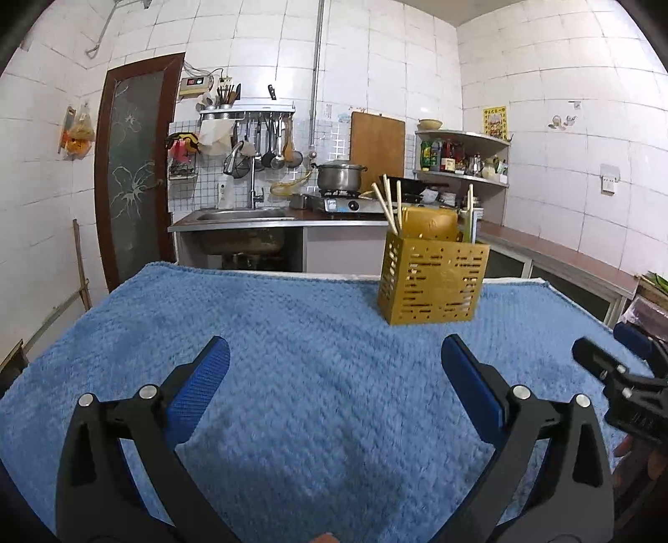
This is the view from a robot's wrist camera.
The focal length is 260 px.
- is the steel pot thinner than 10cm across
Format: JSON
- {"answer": false}
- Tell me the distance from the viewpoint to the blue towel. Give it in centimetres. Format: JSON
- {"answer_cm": 29}
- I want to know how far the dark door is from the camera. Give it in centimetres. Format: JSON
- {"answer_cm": 125}
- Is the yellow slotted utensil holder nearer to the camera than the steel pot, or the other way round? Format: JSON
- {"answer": "yellow slotted utensil holder"}
